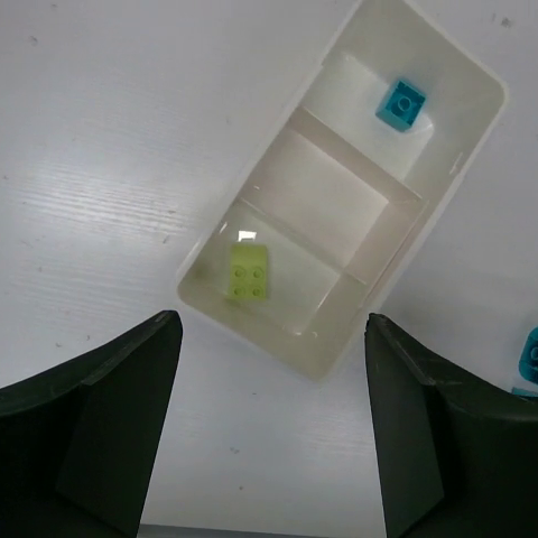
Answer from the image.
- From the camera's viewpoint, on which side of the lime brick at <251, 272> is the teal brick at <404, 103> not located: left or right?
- left
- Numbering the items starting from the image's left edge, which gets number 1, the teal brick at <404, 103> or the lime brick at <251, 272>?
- the lime brick
